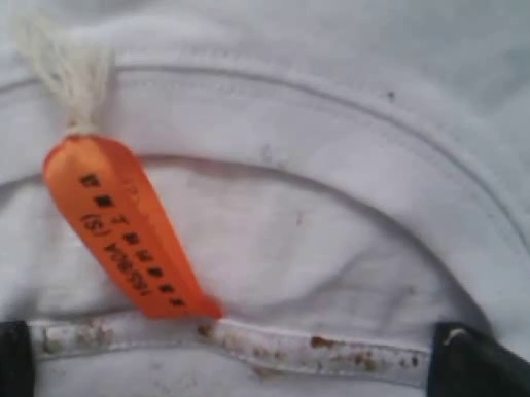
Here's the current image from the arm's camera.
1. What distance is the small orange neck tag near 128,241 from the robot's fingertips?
0.040 meters.
